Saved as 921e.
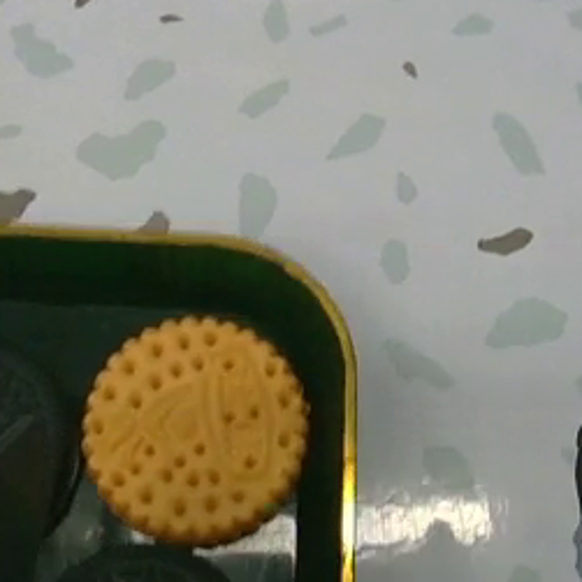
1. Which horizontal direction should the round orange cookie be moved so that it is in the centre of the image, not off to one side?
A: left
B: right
B
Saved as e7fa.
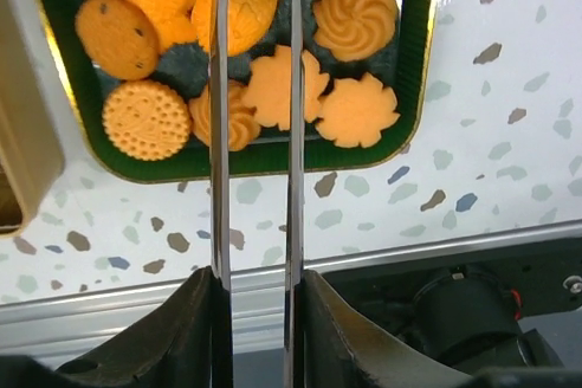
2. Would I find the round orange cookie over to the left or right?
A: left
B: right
A
